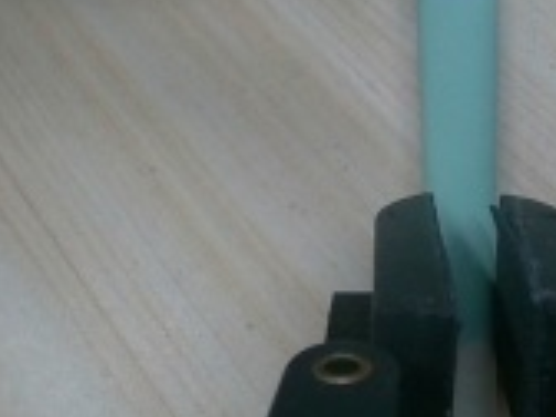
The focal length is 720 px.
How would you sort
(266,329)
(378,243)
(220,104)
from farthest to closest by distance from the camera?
(220,104), (266,329), (378,243)

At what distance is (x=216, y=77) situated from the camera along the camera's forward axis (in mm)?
140

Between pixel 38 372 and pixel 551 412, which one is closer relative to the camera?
pixel 551 412

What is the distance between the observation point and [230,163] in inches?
5.17

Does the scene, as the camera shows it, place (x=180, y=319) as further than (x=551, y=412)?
Yes

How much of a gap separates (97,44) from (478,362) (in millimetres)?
100

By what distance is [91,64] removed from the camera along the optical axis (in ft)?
0.48

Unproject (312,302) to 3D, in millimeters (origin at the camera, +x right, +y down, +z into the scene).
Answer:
(6, 15, 117)

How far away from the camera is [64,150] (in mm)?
140

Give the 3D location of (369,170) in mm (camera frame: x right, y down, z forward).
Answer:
(16, -7, 125)

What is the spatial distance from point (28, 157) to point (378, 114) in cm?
6.5

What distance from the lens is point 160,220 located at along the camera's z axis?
13.0 cm

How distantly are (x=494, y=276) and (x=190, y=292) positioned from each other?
5.3 cm

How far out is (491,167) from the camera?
0.11 metres

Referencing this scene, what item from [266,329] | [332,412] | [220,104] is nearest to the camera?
[332,412]

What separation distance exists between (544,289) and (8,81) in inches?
4.56

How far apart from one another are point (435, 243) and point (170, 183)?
62mm

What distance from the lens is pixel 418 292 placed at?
2.91 inches

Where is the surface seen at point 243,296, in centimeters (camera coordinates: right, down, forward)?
(-0.5, 1.4, 12.0)

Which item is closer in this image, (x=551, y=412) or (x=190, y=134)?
(x=551, y=412)

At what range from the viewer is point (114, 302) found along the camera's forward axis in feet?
0.41

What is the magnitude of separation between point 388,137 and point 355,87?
1.2cm

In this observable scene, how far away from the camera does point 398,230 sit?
0.285 feet
